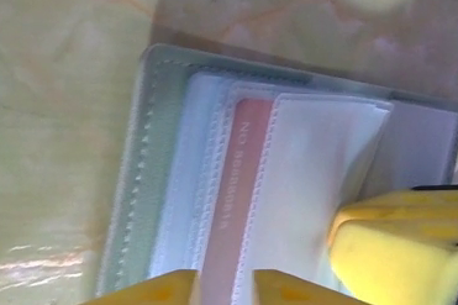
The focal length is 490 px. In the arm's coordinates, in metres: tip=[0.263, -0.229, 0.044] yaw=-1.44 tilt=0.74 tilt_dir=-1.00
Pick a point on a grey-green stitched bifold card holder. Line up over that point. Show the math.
Grey-green stitched bifold card holder: pixel (419, 143)
Where the gripper would land: (163, 223)
Gap right in the image ≈ 0.115 m
Gap up in the image ≈ -0.002 m
Image right, in the arm's axes = (cos(yaw), sin(yaw)) = (cos(-1.44), sin(-1.44)) = (0.130, -0.991)
Image up, in the arm's axes = (-sin(yaw), cos(yaw)) = (0.991, 0.130)
Move = gap right · image right + gap up · image up = 0.115 · (0.130, -0.991) + (-0.002) · (0.991, 0.130) = (0.013, -0.114) m
Goal = tip + move = (0.263, -0.229) + (0.013, -0.114) = (0.276, -0.343) m
Length of the move = √(0.013² + (-0.114)²) = 0.115 m
Lined up before the move (within 0.02 m)? 0.115 ≥ 0.02, so no
